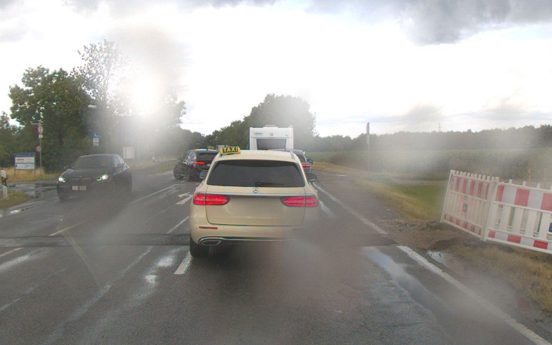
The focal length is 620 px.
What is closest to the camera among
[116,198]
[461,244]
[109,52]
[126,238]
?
[461,244]

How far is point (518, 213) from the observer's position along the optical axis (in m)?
12.2

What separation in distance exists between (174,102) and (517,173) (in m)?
43.6

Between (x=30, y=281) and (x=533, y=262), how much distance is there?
21.8 feet

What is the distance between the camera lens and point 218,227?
7.70 m

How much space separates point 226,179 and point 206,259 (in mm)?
1194

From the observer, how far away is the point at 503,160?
4325 cm

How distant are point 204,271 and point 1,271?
8.75 ft

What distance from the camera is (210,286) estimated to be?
7567mm

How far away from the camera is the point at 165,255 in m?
8.84

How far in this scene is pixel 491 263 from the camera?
31.2 ft

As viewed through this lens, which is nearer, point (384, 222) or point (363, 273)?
point (363, 273)

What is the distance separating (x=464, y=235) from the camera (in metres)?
11.2

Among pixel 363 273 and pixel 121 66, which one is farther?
pixel 121 66

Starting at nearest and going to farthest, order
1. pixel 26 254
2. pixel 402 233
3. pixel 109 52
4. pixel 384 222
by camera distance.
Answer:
pixel 26 254, pixel 402 233, pixel 384 222, pixel 109 52

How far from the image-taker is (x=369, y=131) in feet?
106

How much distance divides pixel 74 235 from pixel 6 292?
4624 mm

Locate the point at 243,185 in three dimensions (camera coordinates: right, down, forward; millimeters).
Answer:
(-409, 159, 7782)

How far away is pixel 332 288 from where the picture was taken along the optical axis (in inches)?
273

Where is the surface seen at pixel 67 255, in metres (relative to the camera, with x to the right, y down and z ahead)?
(-3.03, 1.15, 8.97)

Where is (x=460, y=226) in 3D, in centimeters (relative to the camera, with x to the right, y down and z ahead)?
(330, 92, 1108)

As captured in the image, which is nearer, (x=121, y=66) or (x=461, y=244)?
(x=461, y=244)

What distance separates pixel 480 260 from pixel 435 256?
72cm
